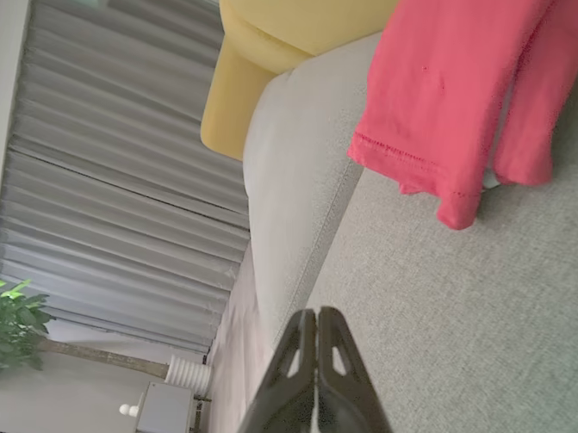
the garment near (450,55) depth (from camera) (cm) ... 20.9
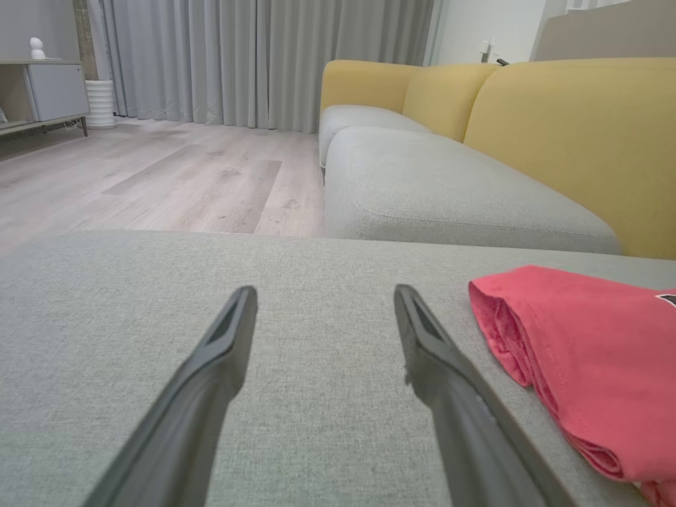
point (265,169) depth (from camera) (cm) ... 209.5
